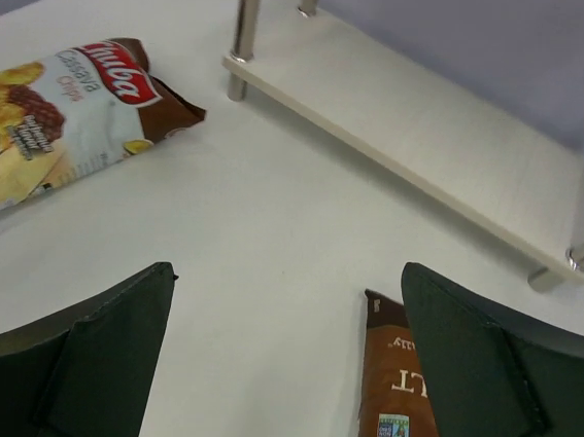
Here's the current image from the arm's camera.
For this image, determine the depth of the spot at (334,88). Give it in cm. Roughly 51.0 centimetres from the viewpoint.
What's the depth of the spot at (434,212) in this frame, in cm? Close to 51.8 centimetres.
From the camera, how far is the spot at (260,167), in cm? Approximately 50.0 centimetres.
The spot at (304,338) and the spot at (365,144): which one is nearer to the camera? The spot at (304,338) is the nearer one.
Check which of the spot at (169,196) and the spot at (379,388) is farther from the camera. The spot at (169,196), by depth.
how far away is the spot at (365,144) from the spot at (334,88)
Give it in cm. Roughly 9.3 centimetres in a straight line.
